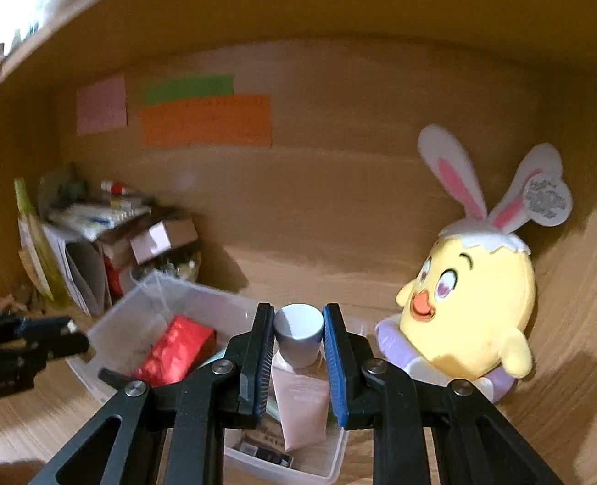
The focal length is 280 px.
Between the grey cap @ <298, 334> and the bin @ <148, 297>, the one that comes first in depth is the grey cap.
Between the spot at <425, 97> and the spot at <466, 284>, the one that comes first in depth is the spot at <466, 284>.
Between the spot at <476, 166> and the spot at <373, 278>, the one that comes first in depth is the spot at <476, 166>.
